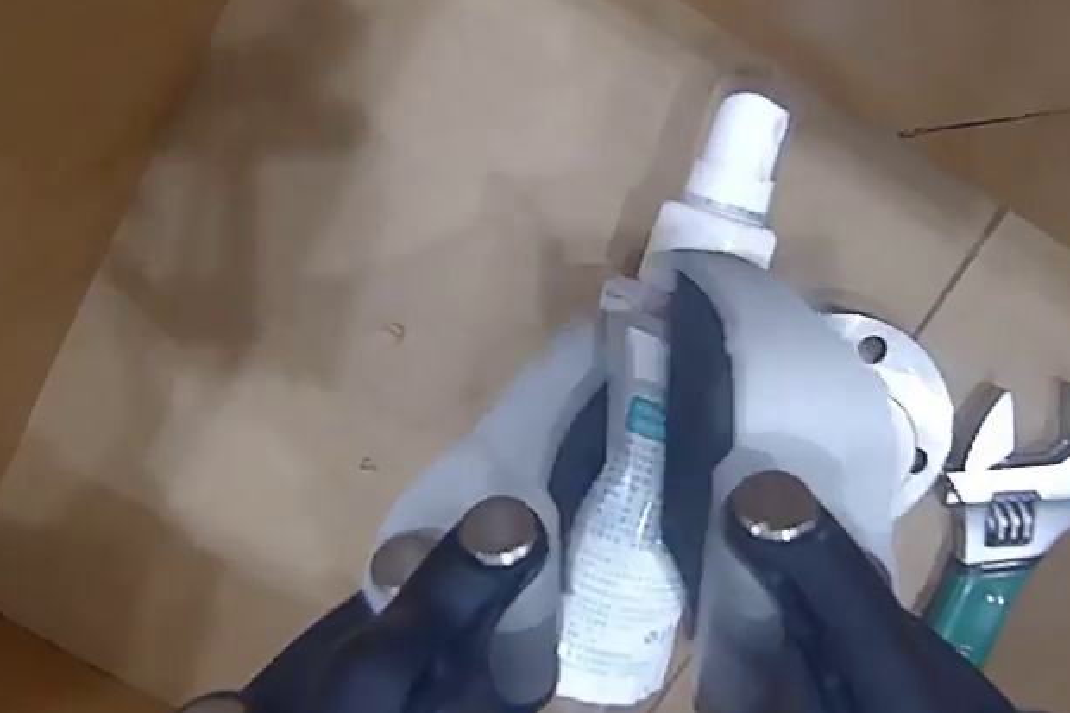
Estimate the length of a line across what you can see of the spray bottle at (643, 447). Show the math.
Real span: about 12.8 cm
Endpoints: (579, 705), (733, 94)
Apparent span = sqrt((733 - 579)^2 + (705 - 94)^2) = 630 px
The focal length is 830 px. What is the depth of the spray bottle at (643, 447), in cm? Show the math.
Distance = focal length * real span / apparent span = 830 * 12.8 / 630 = 16.9 cm
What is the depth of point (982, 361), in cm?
20.4
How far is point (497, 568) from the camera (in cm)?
8.4
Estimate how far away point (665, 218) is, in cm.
17.1
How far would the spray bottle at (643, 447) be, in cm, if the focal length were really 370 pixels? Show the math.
Distance = focal length * real span / apparent span = 370 * 12.8 / 630 = 7.5 cm
